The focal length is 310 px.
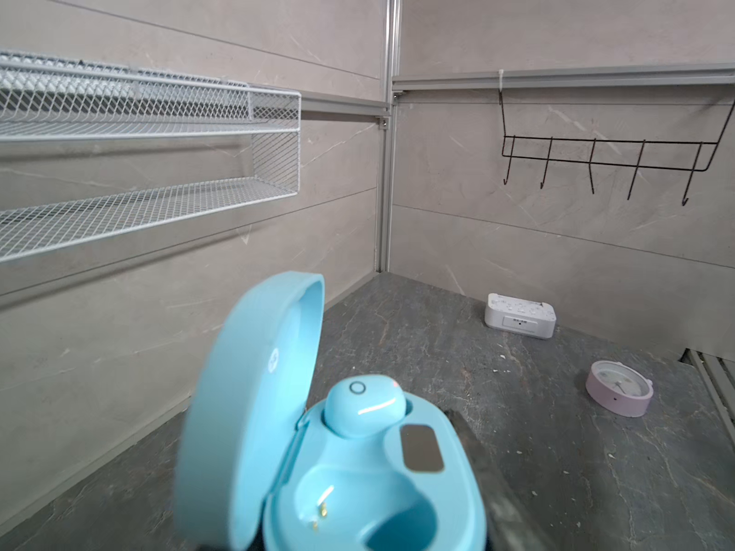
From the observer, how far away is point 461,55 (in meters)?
0.68

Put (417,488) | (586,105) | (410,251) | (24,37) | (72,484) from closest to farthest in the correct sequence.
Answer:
(417,488)
(24,37)
(72,484)
(586,105)
(410,251)

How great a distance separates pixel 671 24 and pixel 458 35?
0.38m

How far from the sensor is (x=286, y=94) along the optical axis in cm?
39.9

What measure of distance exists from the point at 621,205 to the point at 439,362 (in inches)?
19.22

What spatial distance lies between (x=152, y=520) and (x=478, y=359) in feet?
1.70

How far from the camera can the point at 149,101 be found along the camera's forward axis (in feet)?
1.17

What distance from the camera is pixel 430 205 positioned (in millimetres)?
848

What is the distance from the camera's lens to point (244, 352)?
0.06 meters

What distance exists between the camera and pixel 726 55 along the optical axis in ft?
1.55

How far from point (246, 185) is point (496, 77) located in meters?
0.56

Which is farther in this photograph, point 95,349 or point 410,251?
point 410,251

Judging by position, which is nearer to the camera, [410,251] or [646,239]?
[646,239]

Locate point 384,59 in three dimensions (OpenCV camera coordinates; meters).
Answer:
(0.045, -0.509, 0.753)

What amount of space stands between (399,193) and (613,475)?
0.72 m

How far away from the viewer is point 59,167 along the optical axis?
1.103ft

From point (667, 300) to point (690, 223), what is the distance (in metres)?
0.16

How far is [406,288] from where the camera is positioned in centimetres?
84.1

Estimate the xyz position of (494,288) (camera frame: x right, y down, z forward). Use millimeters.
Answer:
(347, 30, 824)

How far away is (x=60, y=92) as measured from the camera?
0.952 ft

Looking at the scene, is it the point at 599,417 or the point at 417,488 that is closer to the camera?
the point at 417,488

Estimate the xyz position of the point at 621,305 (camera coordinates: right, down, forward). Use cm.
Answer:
(57.3, 6.1, 67.4)

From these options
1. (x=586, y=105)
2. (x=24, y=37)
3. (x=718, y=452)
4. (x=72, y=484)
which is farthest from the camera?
(x=586, y=105)
